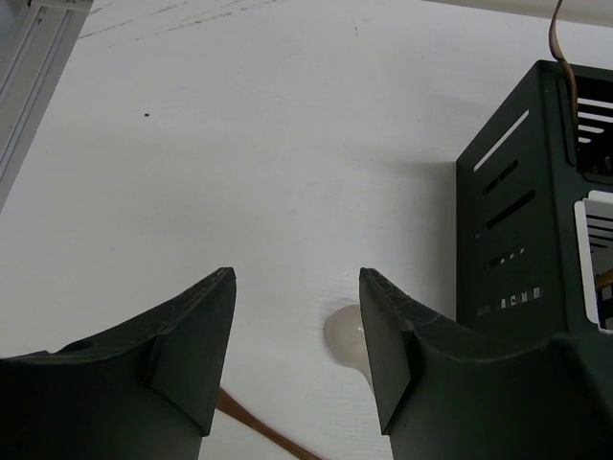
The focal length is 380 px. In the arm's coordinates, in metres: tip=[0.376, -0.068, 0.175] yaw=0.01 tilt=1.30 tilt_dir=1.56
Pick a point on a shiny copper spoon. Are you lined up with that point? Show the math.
Shiny copper spoon: at (228, 406)
Where the gripper would land, going straight down: (286, 337)
Gap right in the image ≈ -0.042 m
Gap up in the image ≈ -0.051 m
Image right, in the arm's axes = (cos(yaw), sin(yaw)) = (cos(0.01), sin(0.01)) = (1.000, 0.010)
Image up, in the arm's axes = (-sin(yaw), cos(yaw)) = (-0.010, 1.000)
Move = gap right × image right + gap up × image up = -0.042 × (1.000, 0.010) + (-0.051) × (-0.010, 1.000) = (-0.041, -0.051) m
Target = tip + move = (0.376, -0.068) + (-0.041, -0.051) = (0.335, -0.119) m
Distance to move = √((-0.041)² + (-0.051)²) = 0.065 m
Lined up (within 0.02 m)? 0.065 ≥ 0.02, so no
